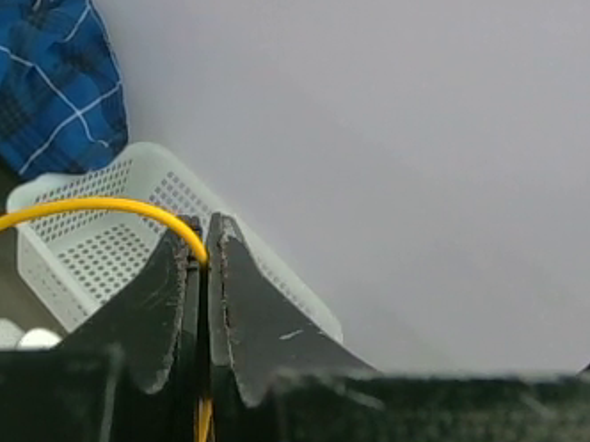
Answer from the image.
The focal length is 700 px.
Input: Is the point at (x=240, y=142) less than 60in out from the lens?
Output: yes
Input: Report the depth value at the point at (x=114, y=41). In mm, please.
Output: Roughly 847mm.
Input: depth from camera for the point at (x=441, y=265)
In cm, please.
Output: The depth is 78.5cm.
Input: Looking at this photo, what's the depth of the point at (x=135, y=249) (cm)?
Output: Around 88.1cm.
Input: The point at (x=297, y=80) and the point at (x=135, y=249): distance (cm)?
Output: Approximately 30.5cm.
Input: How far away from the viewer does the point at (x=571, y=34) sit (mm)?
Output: The camera is 637mm from the point at (x=571, y=34).
